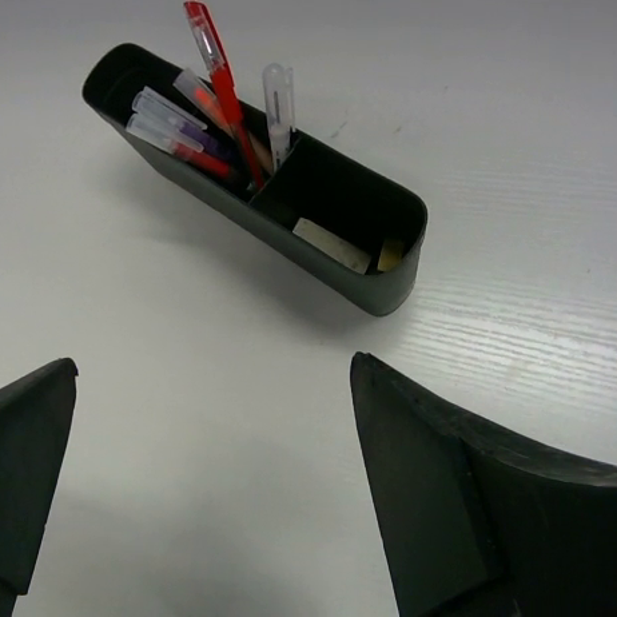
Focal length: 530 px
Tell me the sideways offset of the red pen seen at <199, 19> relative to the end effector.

10 mm left

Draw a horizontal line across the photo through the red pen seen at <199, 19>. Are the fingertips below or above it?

below

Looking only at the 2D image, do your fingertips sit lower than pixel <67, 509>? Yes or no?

no

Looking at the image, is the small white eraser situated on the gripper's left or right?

right

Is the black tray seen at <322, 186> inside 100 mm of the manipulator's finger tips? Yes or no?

no

